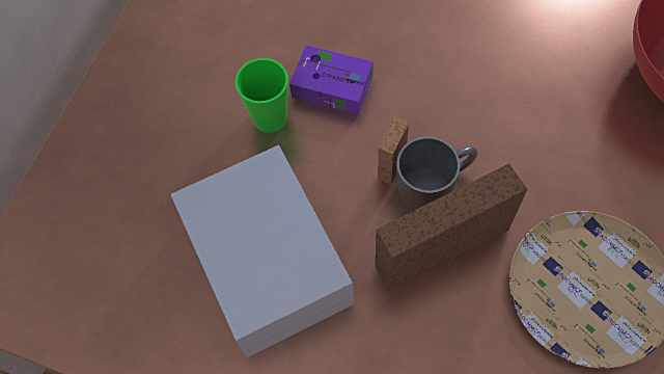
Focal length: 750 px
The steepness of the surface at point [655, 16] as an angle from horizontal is 56 deg.
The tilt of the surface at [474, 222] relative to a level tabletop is 90 deg.
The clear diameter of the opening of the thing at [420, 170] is 7.0 centimeters.
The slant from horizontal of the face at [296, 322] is 90 deg.
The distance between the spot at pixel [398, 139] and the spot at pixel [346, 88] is 13.6 centimeters.
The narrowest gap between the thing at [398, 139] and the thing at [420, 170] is 0.4 centimeters.
